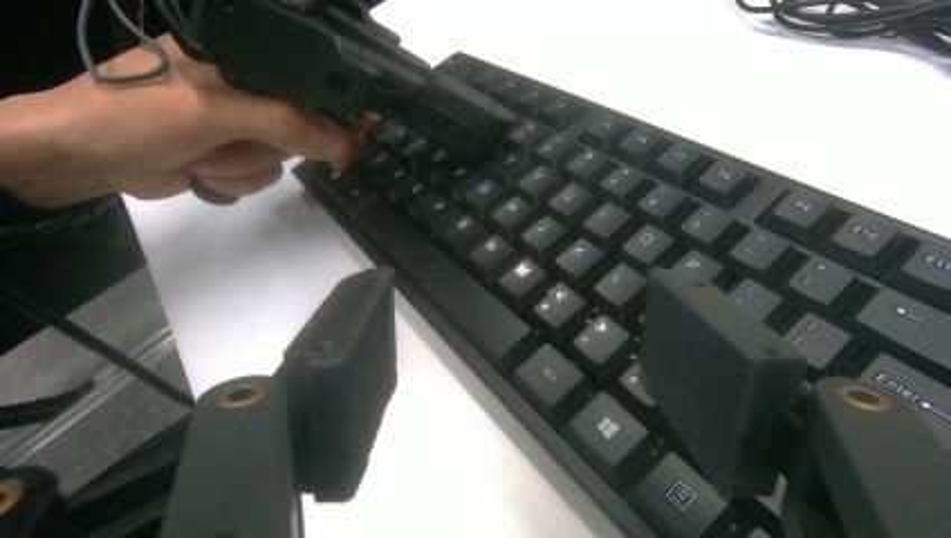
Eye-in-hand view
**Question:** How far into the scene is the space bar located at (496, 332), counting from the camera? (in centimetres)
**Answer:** About 16.7 cm from the camera.

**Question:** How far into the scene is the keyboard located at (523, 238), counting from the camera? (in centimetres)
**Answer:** About 18.7 cm from the camera.

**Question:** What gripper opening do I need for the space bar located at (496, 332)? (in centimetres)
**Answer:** Maybe 1.8 cm.

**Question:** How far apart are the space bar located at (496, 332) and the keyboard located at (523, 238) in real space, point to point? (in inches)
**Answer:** I get 1.6 in.

